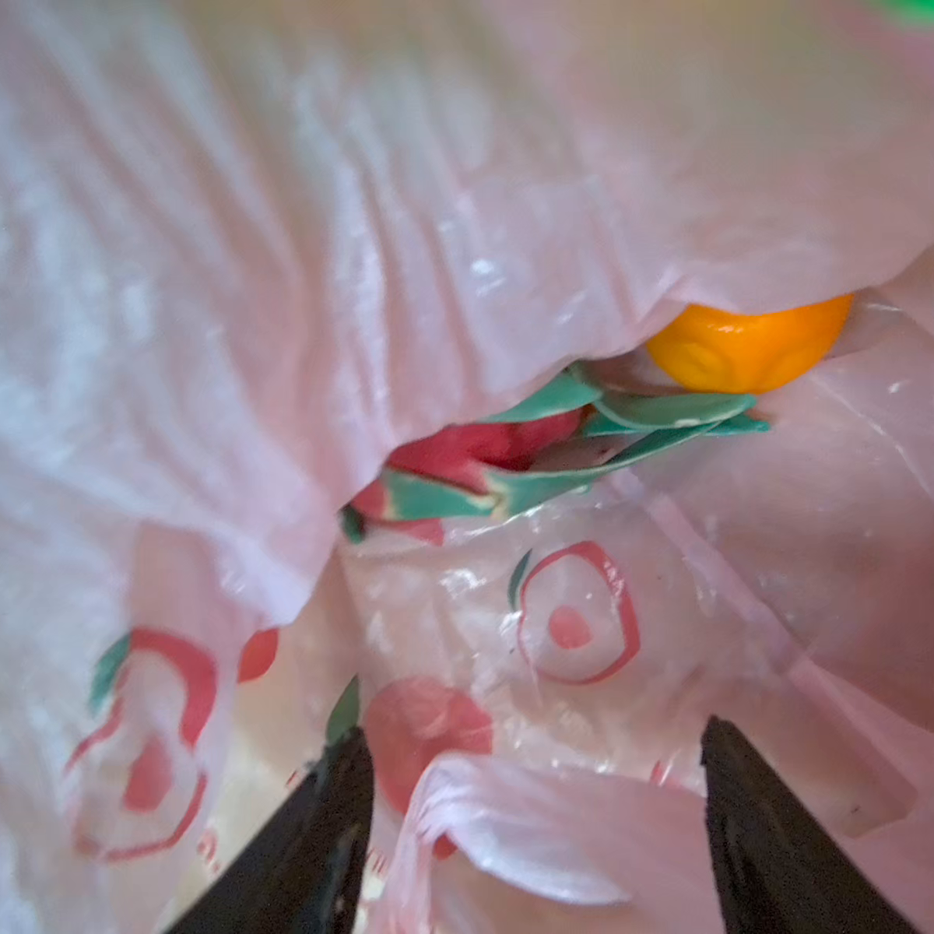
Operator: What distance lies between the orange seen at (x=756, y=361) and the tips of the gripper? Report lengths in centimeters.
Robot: ~12.8cm
